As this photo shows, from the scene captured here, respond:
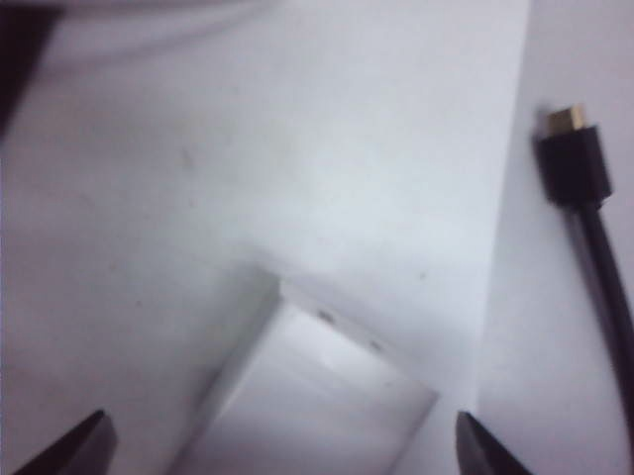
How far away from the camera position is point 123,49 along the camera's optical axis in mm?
119

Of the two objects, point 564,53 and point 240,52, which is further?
point 564,53

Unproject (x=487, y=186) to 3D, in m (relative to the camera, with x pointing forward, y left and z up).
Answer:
(0.133, -0.048, 0.015)

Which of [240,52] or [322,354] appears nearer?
[322,354]

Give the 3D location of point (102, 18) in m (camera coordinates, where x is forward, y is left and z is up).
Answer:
(0.118, 0.058, 0.058)

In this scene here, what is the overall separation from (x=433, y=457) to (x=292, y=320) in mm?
74

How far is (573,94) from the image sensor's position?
186 millimetres

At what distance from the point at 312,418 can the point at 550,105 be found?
0.16 metres

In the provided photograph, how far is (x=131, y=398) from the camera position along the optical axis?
4.98 inches

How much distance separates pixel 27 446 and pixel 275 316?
0.284 feet

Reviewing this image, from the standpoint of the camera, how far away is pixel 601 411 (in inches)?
7.72

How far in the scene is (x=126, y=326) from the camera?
4.92 inches

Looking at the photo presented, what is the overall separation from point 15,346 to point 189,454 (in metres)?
0.06

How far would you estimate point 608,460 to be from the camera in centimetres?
19.7

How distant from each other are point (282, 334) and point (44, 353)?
0.07 meters

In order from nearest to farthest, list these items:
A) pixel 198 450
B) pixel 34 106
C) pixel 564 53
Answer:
pixel 198 450, pixel 34 106, pixel 564 53

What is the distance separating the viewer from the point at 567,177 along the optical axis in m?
0.18

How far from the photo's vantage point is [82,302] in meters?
0.12

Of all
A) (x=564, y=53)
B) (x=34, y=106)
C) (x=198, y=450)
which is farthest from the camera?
(x=564, y=53)

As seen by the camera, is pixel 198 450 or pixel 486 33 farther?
pixel 486 33

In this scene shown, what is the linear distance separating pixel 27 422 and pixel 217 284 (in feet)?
0.21

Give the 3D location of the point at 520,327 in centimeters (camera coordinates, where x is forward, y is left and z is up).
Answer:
(18.9, -8.2, -3.7)

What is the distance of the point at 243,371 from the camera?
98 mm
